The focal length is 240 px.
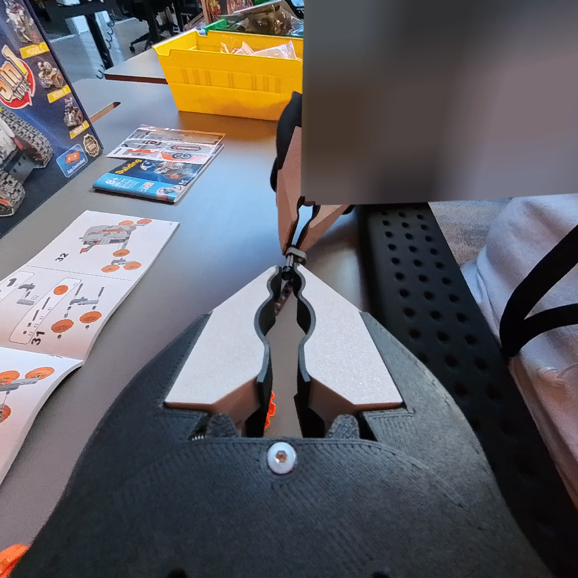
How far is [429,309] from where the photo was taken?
0.725 feet

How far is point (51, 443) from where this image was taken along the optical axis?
0.544 feet

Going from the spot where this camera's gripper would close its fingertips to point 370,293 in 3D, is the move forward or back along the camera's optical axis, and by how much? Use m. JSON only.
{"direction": "forward", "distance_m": 0.094}

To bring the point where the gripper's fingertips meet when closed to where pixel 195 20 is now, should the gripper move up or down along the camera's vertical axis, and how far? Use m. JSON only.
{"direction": "up", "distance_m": 1.252}

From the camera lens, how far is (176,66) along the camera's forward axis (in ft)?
1.531

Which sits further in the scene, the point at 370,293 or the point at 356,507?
the point at 370,293

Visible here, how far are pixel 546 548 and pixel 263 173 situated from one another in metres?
0.455

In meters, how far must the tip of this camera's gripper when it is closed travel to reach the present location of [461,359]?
0.160

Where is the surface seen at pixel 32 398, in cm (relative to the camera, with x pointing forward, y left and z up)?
(16.9, 17.8, -7.6)

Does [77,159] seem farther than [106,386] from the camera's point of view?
Yes

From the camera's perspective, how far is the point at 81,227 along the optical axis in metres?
0.295

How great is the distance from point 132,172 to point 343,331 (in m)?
0.430

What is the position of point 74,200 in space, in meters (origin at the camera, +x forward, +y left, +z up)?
(0.328, 0.290, 0.120)

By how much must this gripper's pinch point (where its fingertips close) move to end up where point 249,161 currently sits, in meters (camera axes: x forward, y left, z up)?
(0.263, 0.067, 0.205)

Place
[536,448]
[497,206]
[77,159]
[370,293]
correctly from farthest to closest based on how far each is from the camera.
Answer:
[497,206] > [77,159] > [370,293] > [536,448]

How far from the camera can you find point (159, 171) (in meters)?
0.377

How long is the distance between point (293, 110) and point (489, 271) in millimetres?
242

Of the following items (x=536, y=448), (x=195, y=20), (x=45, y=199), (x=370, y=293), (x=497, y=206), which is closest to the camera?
(x=536, y=448)

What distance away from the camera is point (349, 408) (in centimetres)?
6.4

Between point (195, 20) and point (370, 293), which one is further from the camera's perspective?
point (195, 20)

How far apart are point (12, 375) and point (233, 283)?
0.583 ft

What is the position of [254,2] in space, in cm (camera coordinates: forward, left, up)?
(106.8, 15.3, 126.3)

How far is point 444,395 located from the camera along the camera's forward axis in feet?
0.216

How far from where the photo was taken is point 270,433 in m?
0.175

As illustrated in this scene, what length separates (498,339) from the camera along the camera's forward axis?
21.0cm

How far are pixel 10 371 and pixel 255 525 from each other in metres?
0.244

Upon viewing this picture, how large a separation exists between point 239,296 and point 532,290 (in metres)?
0.211
